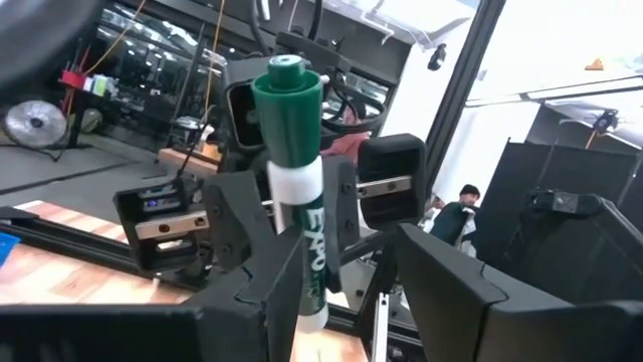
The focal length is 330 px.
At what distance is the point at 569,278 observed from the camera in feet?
6.454

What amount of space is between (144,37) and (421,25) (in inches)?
139.24

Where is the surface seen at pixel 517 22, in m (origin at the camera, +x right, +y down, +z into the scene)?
(2.037, -1.692, 3.374)

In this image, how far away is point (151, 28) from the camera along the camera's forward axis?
410.2 centimetres

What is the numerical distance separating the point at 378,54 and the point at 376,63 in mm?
134

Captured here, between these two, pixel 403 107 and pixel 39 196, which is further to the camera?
pixel 403 107

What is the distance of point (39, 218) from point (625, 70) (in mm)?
3699

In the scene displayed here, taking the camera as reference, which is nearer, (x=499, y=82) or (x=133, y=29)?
(x=499, y=82)

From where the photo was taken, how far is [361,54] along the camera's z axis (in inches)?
185.98

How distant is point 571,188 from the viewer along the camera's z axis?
2130mm

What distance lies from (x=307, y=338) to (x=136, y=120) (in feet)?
14.633

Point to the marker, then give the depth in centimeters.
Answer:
[297, 191], 10.2 centimeters

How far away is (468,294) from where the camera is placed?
0.212ft

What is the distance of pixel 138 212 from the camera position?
192mm

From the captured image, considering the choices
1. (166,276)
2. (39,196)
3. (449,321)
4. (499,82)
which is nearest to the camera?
(449,321)

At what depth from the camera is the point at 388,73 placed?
4760 mm

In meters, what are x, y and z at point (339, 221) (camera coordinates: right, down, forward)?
(0.009, 0.022, 0.194)

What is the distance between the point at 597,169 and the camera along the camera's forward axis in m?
2.021
